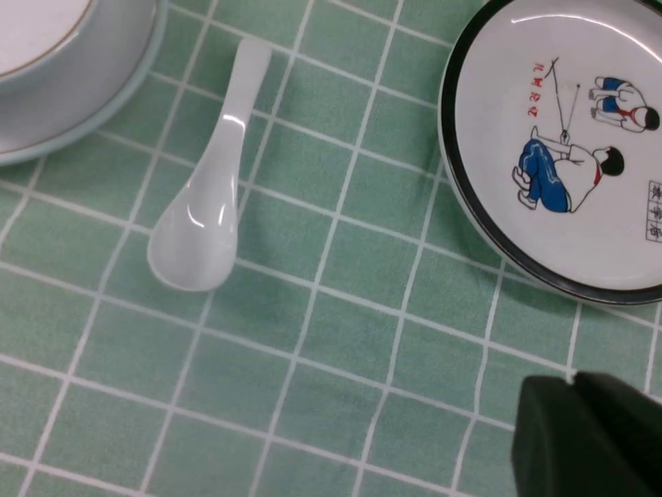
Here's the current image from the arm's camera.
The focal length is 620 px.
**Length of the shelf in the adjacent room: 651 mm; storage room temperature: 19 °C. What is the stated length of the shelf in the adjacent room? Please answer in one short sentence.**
The shelf in the adjacent room is 651 mm long.

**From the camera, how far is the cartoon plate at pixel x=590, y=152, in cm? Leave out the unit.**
36.8

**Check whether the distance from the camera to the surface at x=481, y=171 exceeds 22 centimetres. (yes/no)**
yes

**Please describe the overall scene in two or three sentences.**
A green cloth with a white grid pattern covers the surface. A white spoon lies on it, with part of a pale round dish at the upper left and a black-rimmed white dish bearing cartoon figures at the upper right. A dark, blurred object, likely part of the gripper, appears at the lower right.

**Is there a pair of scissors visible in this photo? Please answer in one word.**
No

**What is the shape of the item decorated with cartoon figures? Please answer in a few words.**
Round.

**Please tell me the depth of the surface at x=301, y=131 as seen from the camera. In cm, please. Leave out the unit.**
34.0

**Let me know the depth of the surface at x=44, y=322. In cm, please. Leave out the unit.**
29.3

